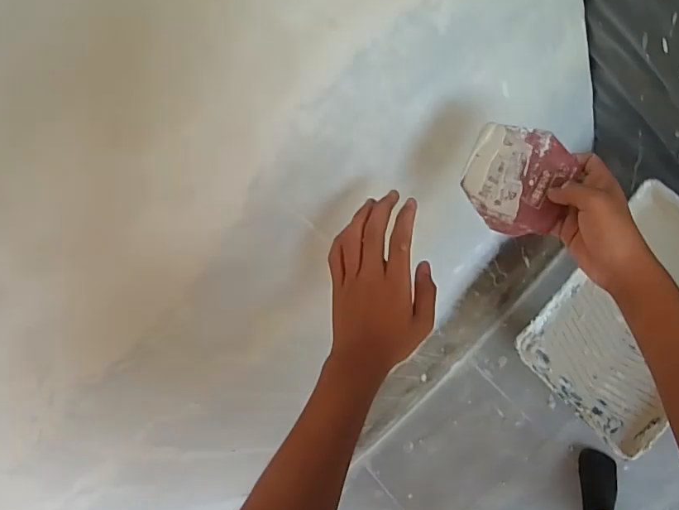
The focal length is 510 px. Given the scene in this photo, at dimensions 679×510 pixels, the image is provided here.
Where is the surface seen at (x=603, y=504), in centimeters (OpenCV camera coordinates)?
(62.3, 60.5, 98.4)

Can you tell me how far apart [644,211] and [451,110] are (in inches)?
17.20

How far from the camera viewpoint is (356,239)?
0.44m

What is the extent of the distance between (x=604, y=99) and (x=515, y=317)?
682 mm

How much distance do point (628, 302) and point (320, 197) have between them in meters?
0.29

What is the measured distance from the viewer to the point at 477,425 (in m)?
1.21

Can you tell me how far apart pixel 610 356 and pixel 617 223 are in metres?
0.44

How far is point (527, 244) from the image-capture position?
101.9 centimetres

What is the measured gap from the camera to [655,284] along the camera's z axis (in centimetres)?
34.4

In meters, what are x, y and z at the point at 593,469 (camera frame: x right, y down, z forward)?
(0.598, 0.518, 1.020)

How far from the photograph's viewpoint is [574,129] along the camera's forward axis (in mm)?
763

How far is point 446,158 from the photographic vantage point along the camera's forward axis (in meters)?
0.58

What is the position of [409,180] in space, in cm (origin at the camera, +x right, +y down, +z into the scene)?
(7.9, -8.2, 56.1)

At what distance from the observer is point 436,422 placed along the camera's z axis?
1.26m

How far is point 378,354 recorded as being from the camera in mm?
426

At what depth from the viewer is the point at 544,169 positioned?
430mm
